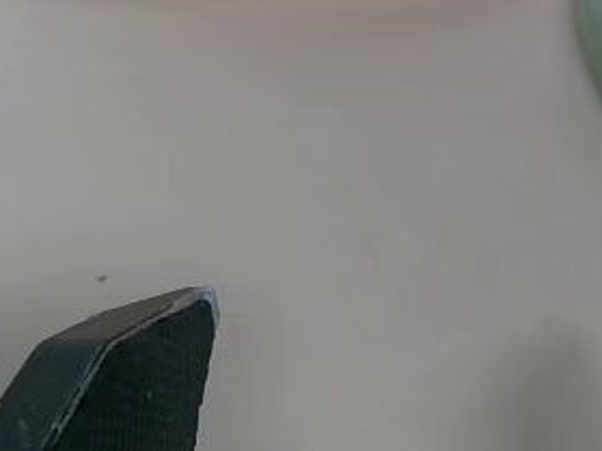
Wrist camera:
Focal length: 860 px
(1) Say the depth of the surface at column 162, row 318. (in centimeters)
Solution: 8.9 cm
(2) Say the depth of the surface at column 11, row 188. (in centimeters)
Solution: 18.6 cm
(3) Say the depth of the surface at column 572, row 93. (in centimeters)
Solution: 19.0 cm
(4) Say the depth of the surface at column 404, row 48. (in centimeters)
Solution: 20.5 cm
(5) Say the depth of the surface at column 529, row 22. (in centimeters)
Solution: 20.7 cm
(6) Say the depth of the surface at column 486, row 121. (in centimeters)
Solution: 18.7 cm
